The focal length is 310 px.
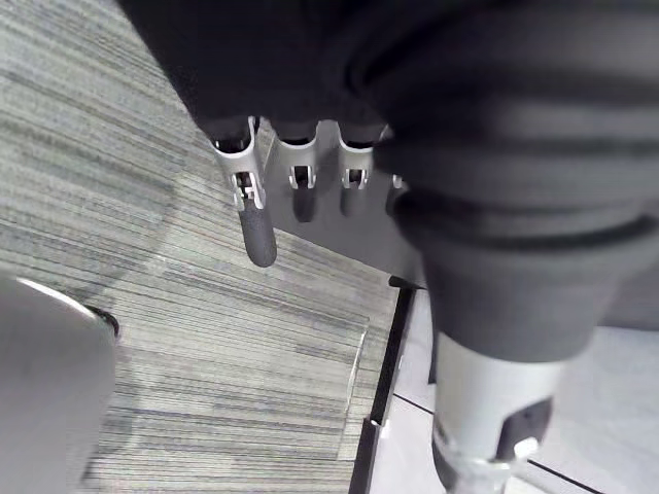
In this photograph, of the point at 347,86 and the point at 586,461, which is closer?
the point at 347,86

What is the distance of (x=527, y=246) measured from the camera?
0.053m

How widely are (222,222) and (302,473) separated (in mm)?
502

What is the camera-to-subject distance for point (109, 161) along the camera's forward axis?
0.434m

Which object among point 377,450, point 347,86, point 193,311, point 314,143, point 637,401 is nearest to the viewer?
point 347,86

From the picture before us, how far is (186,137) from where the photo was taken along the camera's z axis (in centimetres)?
48.4

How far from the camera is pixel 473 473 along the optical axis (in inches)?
3.42

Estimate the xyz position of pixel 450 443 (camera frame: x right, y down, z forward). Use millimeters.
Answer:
(32, 51, 87)

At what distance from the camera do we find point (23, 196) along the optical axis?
0.392m

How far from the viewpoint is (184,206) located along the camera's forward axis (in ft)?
1.581

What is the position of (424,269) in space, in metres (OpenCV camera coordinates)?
(0.020, 0.002, 0.072)

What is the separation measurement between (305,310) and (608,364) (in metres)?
0.463

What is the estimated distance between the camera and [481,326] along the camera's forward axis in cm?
6.6

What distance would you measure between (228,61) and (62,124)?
1.638ft

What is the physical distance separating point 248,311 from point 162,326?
133 millimetres

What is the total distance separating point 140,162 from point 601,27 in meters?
0.533

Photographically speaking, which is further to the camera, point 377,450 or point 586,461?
point 377,450

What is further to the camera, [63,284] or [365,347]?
[365,347]

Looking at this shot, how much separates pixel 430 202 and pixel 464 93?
0.019 metres

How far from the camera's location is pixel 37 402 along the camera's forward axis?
0.169 meters

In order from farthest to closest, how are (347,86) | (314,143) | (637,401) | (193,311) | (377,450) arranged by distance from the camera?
(377,450) > (193,311) > (637,401) > (314,143) > (347,86)

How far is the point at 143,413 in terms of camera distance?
1.504 feet

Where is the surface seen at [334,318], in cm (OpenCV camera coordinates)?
(-0.6, 12.4, 64.8)
